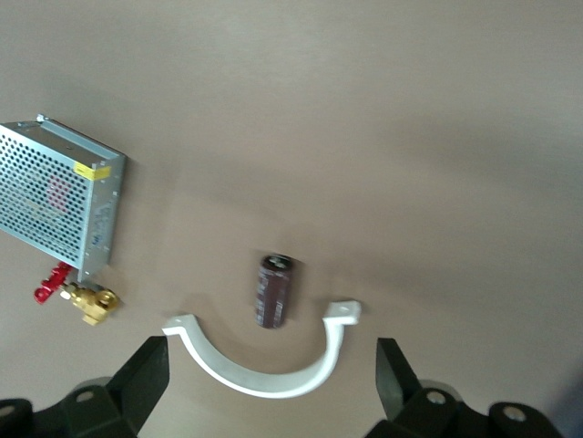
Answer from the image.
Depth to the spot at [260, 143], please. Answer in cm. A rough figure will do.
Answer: The depth is 29 centimeters.
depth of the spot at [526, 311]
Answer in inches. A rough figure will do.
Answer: It's roughly 11 inches from the lens.
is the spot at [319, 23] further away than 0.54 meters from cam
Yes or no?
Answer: No
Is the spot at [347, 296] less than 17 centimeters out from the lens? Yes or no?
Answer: No
